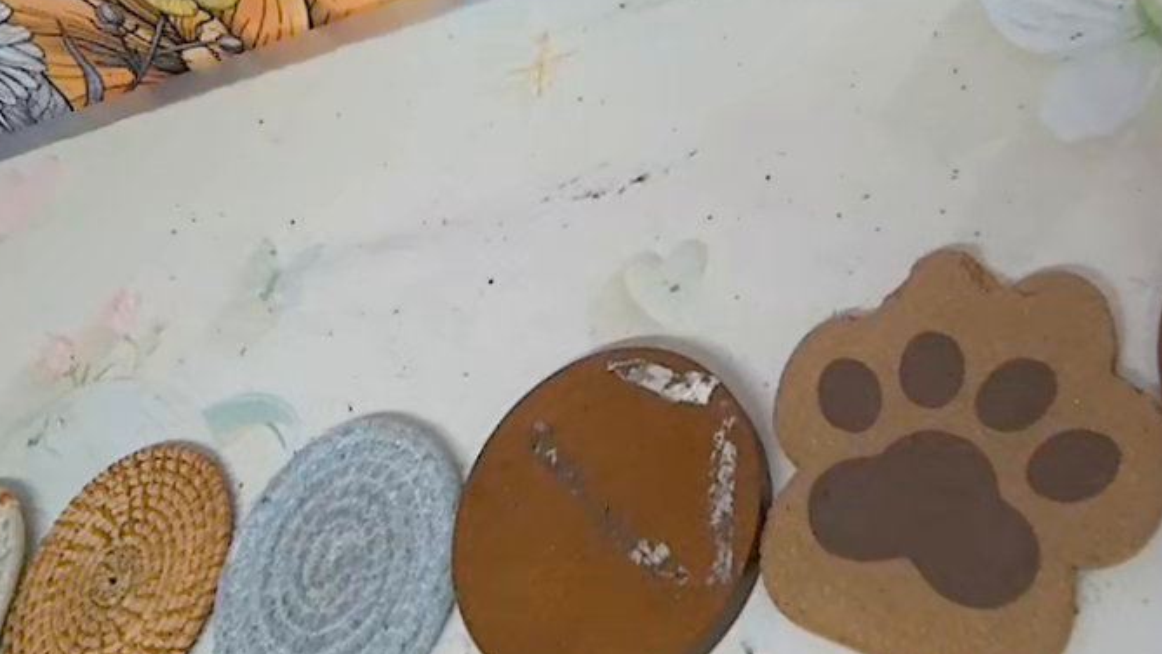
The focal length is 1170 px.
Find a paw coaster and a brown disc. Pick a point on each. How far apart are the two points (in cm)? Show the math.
Paw coaster: at (968, 433), depth: about 34.3 cm
Brown disc: at (609, 527), depth: about 37.1 cm
Gap across the image: about 11.1 cm
Depth gap = 37.1 - 34.3 = 2.8 cm
Straight-line distance = sqrt(gap across the image^2 + depth gap^2) = sqrt(11.1^2 + 2.8^2) = 11.4 cm
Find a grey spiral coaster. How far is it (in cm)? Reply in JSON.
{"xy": [341, 541], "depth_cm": 42.0}
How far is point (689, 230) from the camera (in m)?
0.44
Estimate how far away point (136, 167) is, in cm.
61.8
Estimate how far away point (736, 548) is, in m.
0.35
